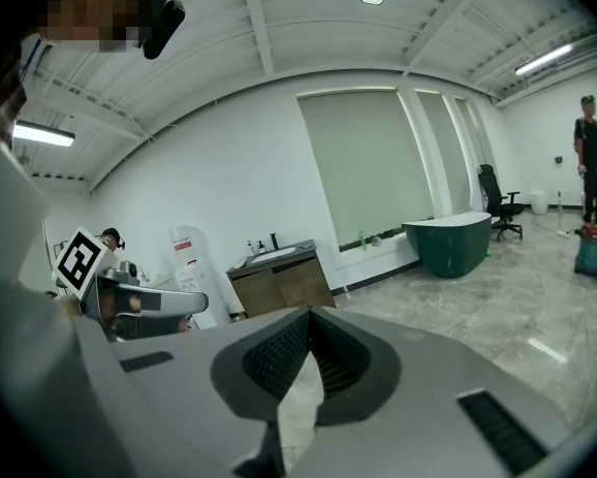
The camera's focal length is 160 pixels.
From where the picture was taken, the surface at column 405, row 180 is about 1.81 m away.
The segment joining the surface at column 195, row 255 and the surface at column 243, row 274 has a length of 0.89 m.
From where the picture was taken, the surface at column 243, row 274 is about 1.33 m away.
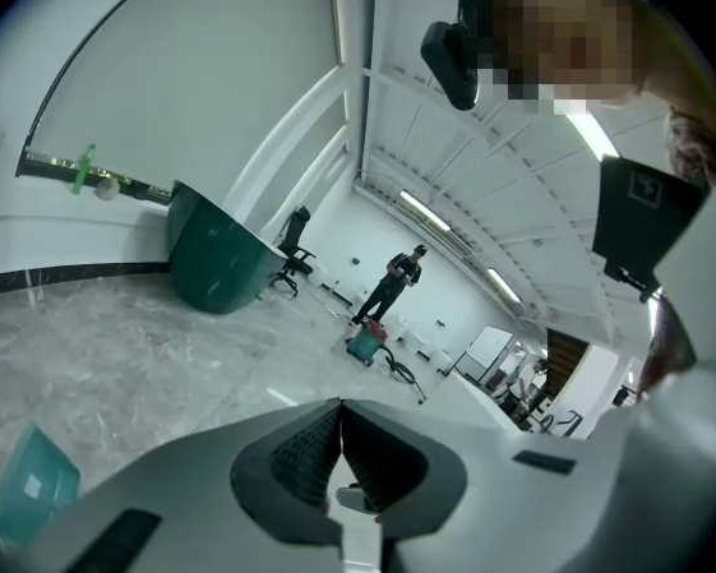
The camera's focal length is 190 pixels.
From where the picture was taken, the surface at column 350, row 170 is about 3.73 m away.
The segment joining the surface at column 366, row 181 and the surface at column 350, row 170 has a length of 1.09 m.
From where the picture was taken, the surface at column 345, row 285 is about 5.04 m away.
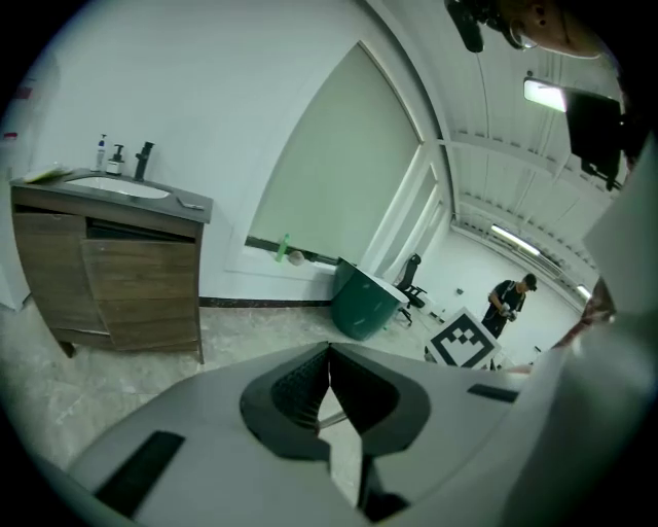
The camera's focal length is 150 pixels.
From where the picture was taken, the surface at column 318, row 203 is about 1.35 m away.
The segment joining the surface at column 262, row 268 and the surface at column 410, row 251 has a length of 2.69 m.
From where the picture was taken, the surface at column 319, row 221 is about 1.46 m away.
